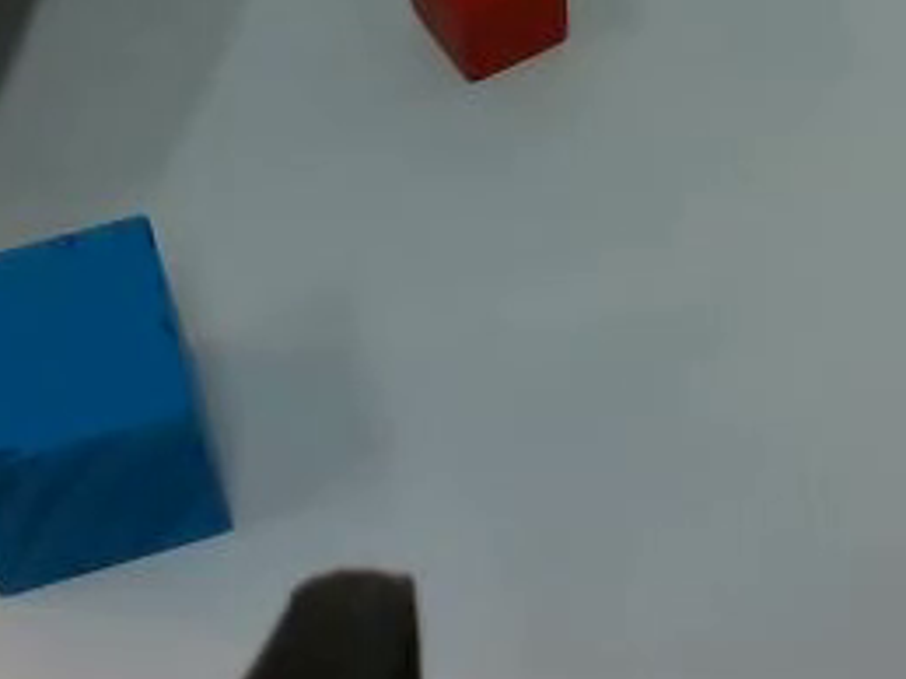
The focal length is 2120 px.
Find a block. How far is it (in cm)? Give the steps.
Position in the image: (61, 379)
Endpoints: (21, 250), (102, 565)
Apparent size = sqrt((102 - 21)^2 + (565 - 250)^2) = 325 px
True size ≈ 6.6 cm
Distance from the camera = focal length * true size / apparent size = 2120 * 6.6 / 325 = 43.1 cm
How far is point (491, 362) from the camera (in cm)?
46.4
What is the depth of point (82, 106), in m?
0.519
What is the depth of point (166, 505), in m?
0.426
